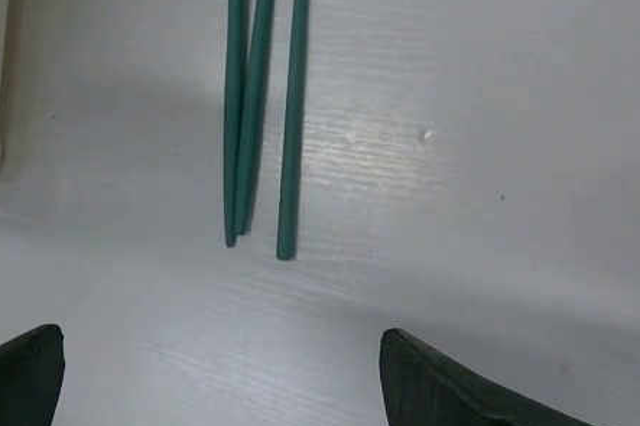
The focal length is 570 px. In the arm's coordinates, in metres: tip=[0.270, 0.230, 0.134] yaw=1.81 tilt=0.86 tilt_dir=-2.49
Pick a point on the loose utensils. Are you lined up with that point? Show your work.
Loose utensils: at (259, 84)
Spot straight below the gripper: (340, 286)
Offset right in the picture ≈ -0.039 m
Offset up in the picture ≈ 0.091 m
Picture right, in the arm's axes = (cos(yaw), sin(yaw)) = (cos(1.81), sin(1.81)) = (-0.237, 0.972)
Picture up, in the arm's axes = (-sin(yaw), cos(yaw)) = (-0.972, -0.237)
Move = offset right × picture right + offset up × picture up = -0.039 × (-0.237, 0.972) + 0.091 × (-0.972, -0.237) = (-0.079, -0.059) m
Target = tip + move = (0.270, 0.230) + (-0.079, -0.059) = (0.191, 0.171) m
Distance to move = √((-0.079)² + (-0.059)²) = 0.099 m
Lined up (within 0.02 m)? 0.099 ≥ 0.02, so no
